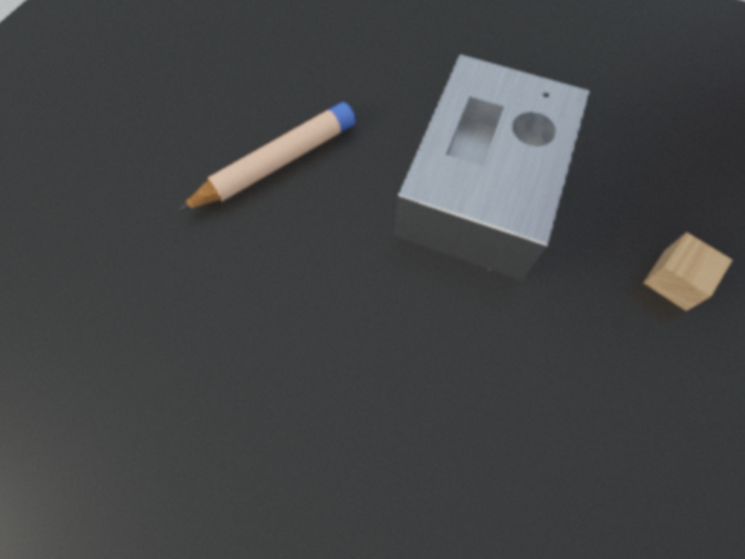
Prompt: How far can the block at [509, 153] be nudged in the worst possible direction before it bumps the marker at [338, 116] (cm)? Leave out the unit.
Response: 6.1

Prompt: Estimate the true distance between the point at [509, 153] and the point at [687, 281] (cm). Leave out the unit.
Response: 13.5

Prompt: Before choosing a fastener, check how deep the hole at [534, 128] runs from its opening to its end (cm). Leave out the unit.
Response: 1.9

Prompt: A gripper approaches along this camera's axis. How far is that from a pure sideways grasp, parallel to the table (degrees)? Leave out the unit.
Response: 67

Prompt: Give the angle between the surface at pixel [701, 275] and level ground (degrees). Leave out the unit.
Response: 0

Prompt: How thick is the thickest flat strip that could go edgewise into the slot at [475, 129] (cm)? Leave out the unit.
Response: 2.5

